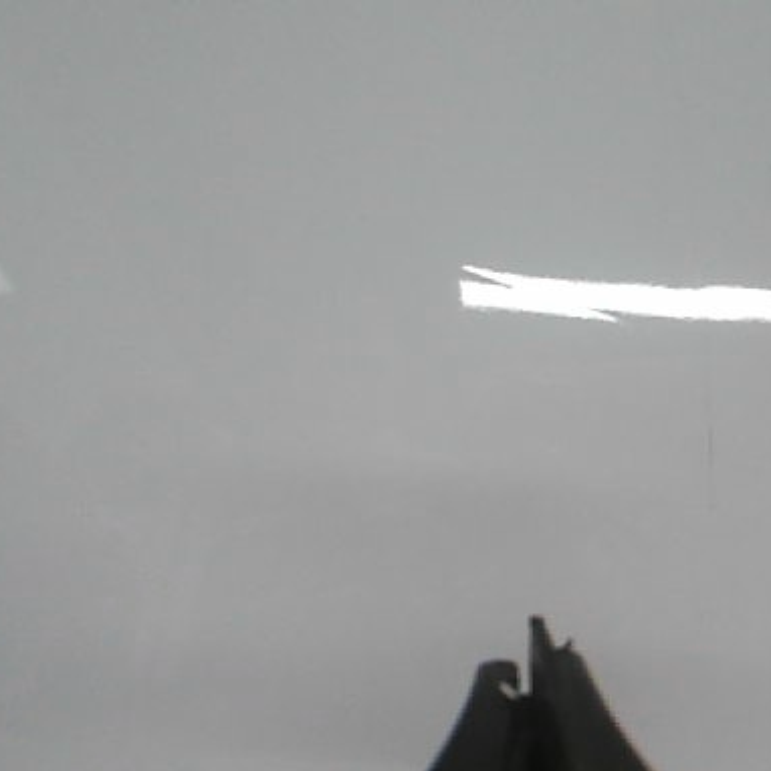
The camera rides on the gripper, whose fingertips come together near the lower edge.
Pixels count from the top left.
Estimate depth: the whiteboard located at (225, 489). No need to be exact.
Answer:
Roughly 356 millimetres
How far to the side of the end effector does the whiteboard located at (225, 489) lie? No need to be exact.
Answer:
Left by 109 millimetres
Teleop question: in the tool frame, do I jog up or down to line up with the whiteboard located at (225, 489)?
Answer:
Down
